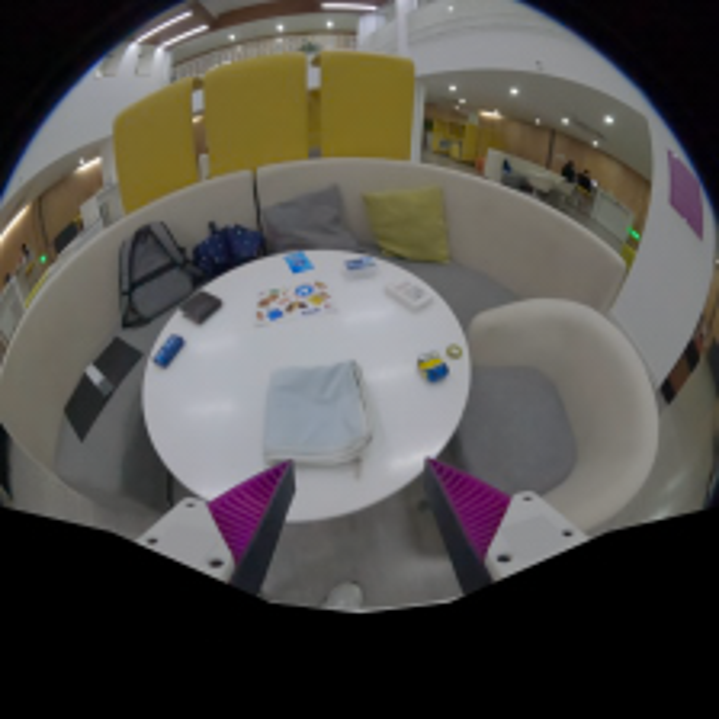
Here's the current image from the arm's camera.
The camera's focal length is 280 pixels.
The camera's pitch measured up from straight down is 39°.
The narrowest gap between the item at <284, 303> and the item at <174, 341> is 0.20m.
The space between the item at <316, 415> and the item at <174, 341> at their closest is 0.28m.
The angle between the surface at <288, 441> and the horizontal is 1°.
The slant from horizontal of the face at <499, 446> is 1°.
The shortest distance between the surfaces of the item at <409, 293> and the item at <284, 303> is 0.15m.
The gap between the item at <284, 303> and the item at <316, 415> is 0.17m.
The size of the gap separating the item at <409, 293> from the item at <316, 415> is 0.24m.
